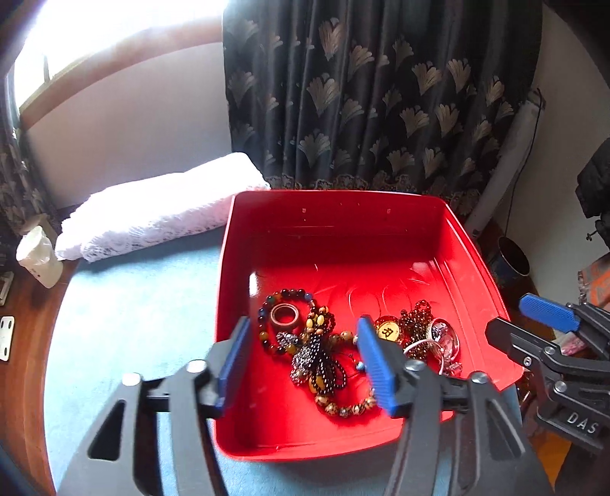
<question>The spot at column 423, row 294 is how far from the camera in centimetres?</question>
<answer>24.2cm</answer>
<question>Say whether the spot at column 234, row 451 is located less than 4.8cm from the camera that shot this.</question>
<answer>no</answer>
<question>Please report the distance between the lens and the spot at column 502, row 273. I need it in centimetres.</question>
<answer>71.1cm</answer>
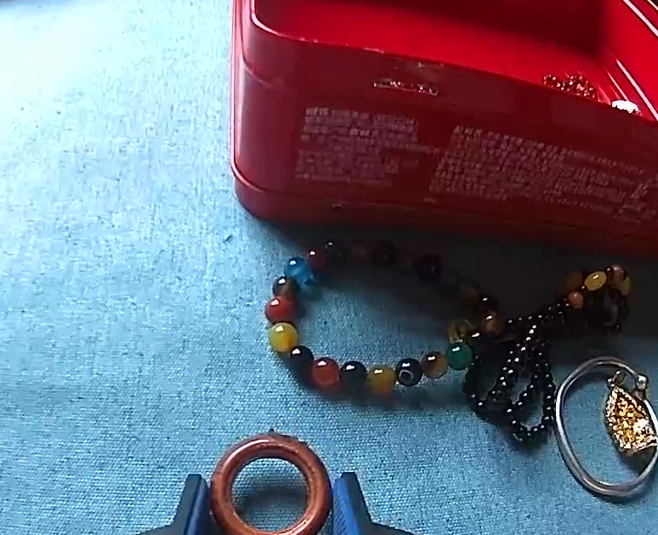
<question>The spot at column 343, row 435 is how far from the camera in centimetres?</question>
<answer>13.5cm</answer>
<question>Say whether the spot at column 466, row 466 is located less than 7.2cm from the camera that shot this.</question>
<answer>no</answer>
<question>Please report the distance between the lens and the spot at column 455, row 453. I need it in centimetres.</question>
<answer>13.8cm</answer>
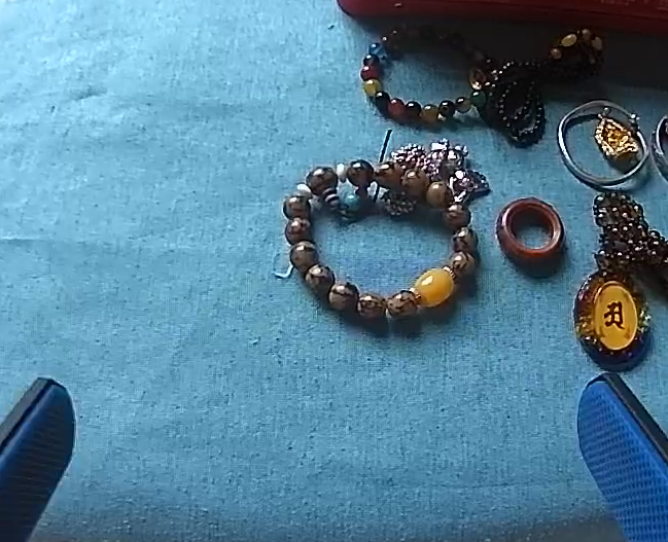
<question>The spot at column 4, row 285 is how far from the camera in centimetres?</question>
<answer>24.8cm</answer>
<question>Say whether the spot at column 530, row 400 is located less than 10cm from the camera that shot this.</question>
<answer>no</answer>
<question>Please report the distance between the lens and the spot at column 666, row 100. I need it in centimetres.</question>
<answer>29.0cm</answer>
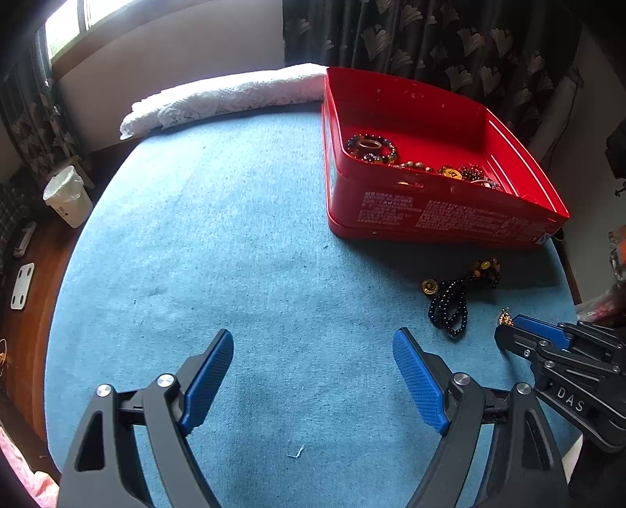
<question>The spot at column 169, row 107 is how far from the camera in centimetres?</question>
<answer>23.3cm</answer>
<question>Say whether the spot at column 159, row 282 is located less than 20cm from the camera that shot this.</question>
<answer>yes</answer>
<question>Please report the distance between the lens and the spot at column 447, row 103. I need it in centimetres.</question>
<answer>24.7cm</answer>
